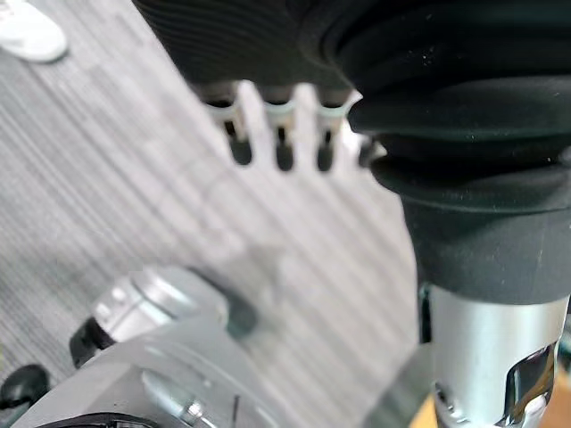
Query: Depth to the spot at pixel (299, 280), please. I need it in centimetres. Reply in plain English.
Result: The depth is 61.4 cm.
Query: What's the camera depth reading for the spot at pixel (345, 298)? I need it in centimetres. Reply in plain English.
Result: That's 63.8 cm.
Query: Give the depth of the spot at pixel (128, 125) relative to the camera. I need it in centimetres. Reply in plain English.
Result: 56.8 cm or so.
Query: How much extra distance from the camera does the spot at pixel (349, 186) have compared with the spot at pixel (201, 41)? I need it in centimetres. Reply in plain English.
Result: 62.5 cm.
